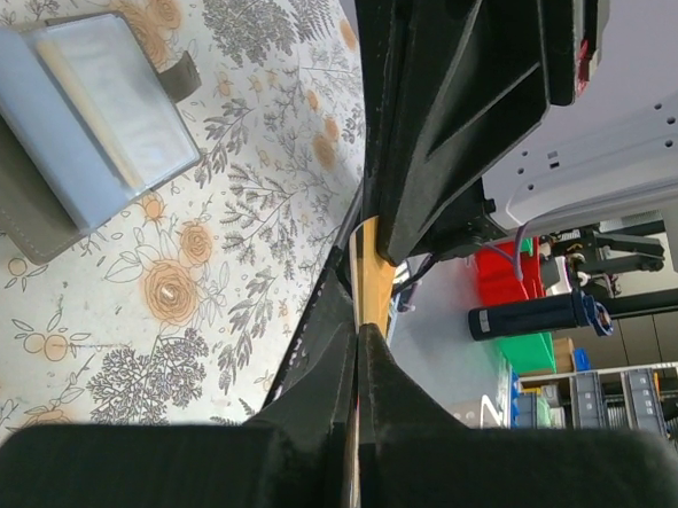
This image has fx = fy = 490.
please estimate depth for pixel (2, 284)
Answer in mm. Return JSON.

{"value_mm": 231}

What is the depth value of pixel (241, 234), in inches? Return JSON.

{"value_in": 15.0}

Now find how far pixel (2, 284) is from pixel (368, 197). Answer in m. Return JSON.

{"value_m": 0.181}

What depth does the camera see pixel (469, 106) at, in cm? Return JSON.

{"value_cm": 15.5}

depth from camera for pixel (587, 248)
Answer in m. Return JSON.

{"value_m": 1.423}

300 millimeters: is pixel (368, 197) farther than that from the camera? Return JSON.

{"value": false}

